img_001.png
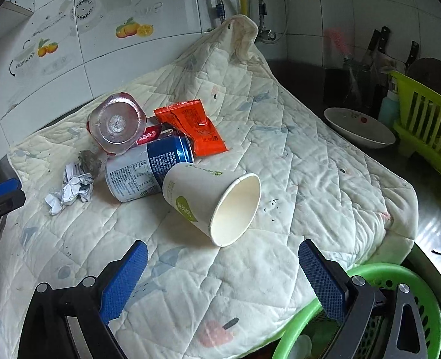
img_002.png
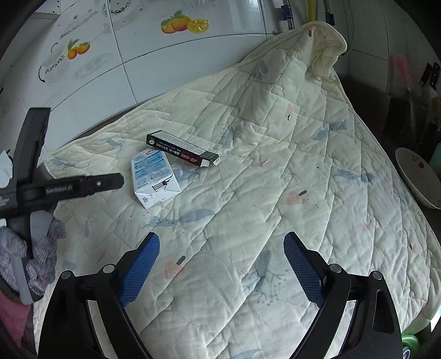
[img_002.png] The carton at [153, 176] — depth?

23.1 cm

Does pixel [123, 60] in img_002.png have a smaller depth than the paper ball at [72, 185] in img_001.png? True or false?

False

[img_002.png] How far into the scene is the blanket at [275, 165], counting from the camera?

26.5 cm

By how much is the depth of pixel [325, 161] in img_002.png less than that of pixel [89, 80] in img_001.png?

11.1 cm

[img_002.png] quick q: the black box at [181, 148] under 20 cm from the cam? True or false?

False

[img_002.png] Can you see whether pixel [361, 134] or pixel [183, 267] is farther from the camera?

Pixel [361, 134]

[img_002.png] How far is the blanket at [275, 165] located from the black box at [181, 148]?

15.4 cm

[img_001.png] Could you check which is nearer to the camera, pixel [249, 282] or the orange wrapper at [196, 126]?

Pixel [249, 282]

